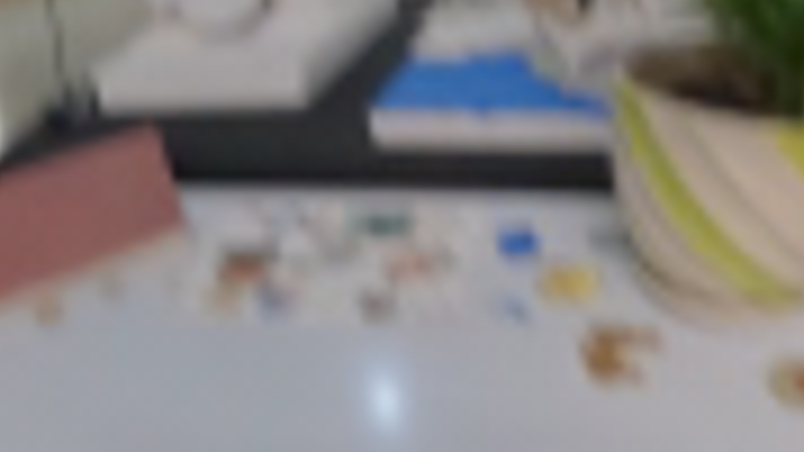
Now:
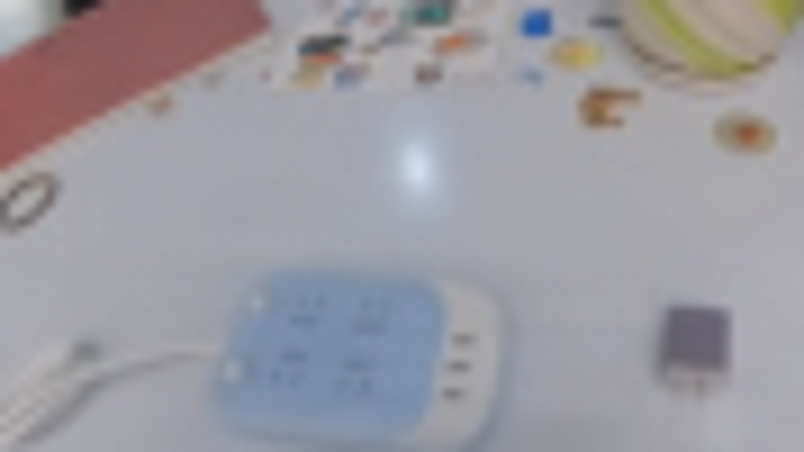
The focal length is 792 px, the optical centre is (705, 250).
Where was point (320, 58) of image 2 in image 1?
[242, 276]
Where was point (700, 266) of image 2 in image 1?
out of view
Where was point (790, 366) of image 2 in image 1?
out of view
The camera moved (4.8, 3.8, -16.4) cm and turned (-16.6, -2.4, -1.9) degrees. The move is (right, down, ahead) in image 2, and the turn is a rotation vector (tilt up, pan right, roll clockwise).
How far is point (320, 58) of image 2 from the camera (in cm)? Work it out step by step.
Match in image 1: (242, 276)
Lens distortion: too large to triangulate
Depth by eye ~ 66.8 cm
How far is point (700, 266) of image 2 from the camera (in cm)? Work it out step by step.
Match in image 1: out of view, so can't triangulate
Depth by eye ~ 54.1 cm
